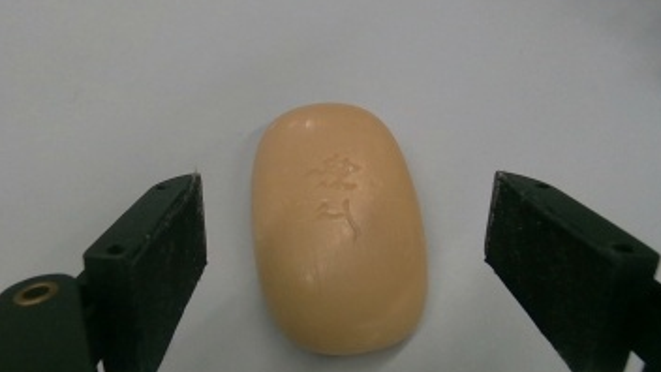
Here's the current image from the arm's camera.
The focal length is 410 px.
Ignore everything else; how wide is the peach-coloured soap bar (mm)? Format: JSON
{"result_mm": 56}
If you measured the peach-coloured soap bar with a tape, what would you get along its longest side (mm)? Format: JSON
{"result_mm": 89}
What distance separates the peach-coloured soap bar from the camera (mm)? Format: JSON
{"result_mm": 132}
